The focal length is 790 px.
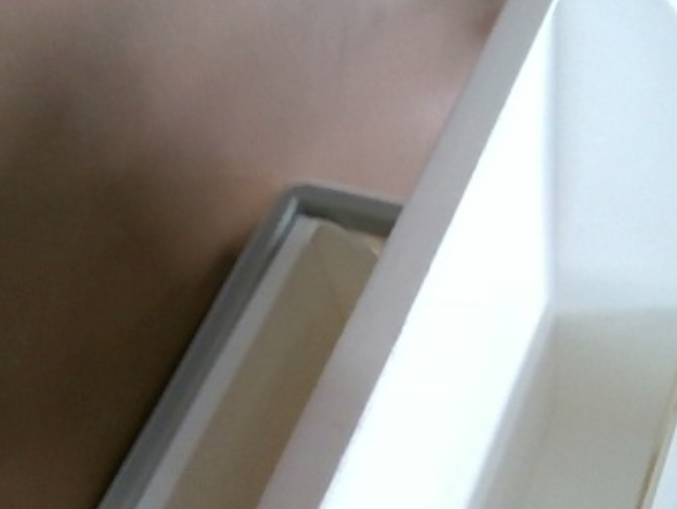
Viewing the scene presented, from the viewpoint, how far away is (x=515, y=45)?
8.22 inches

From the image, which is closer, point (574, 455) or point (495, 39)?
point (495, 39)

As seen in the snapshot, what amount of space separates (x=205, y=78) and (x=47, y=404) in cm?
15.1

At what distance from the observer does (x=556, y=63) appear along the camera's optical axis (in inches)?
10.54

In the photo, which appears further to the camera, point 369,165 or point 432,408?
point 369,165

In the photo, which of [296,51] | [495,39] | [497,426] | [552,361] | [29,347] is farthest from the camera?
[296,51]

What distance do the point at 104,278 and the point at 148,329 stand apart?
0.045 meters

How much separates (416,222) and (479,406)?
14.2 cm

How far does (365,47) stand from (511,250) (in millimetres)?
219

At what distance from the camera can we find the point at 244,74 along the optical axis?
0.360 metres

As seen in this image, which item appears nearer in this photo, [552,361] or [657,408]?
[657,408]

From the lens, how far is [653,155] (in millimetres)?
297

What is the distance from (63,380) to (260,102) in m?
0.162

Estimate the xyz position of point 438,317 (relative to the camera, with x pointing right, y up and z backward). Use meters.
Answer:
(0.030, -0.019, -0.242)

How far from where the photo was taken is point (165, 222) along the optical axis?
0.336 m

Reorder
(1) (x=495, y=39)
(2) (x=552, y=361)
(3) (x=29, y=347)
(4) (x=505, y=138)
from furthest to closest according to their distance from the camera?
(2) (x=552, y=361), (3) (x=29, y=347), (4) (x=505, y=138), (1) (x=495, y=39)

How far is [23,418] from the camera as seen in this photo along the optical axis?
0.942 ft

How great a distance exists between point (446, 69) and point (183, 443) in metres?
0.375

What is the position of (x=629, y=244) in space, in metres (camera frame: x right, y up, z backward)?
(0.116, 0.004, -0.328)

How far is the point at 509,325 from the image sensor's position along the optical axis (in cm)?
31.4

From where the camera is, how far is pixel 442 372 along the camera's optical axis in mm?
258

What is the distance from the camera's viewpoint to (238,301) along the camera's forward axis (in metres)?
0.387

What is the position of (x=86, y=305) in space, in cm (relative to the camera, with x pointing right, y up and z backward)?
(-10.0, -2.0, -30.3)
